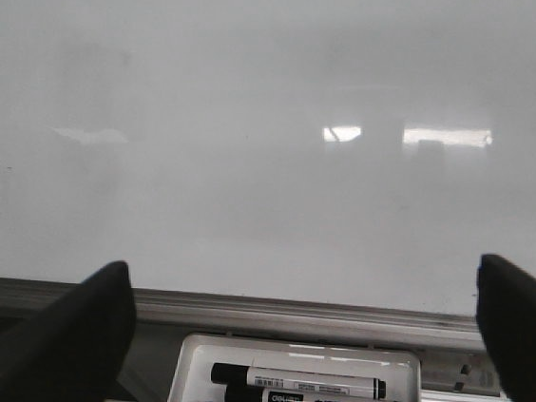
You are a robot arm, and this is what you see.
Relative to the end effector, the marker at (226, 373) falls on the left.
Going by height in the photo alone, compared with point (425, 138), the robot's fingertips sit lower.
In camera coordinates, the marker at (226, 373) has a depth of 393mm.
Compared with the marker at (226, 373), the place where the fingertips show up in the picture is higher.
